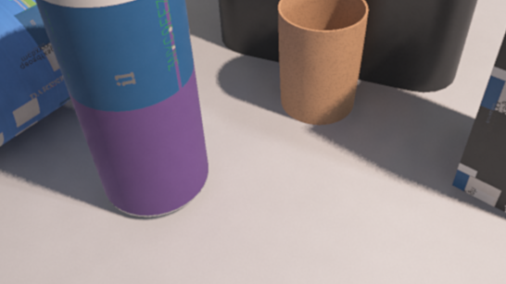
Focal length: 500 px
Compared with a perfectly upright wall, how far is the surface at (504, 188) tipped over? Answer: 0°
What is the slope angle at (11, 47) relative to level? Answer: 51°
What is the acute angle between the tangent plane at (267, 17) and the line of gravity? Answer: 0°
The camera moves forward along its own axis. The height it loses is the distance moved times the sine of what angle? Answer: 46°
